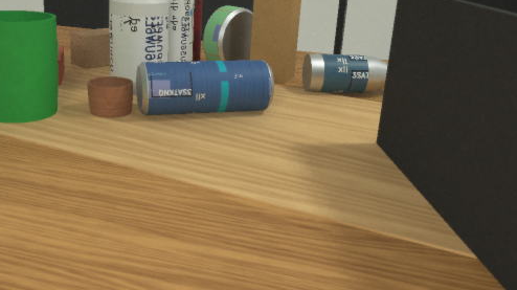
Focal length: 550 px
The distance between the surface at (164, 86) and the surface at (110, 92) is 5.3 cm.
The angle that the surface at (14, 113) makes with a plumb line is 5°.
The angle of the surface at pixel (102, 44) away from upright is 0°.
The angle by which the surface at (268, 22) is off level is 90°.
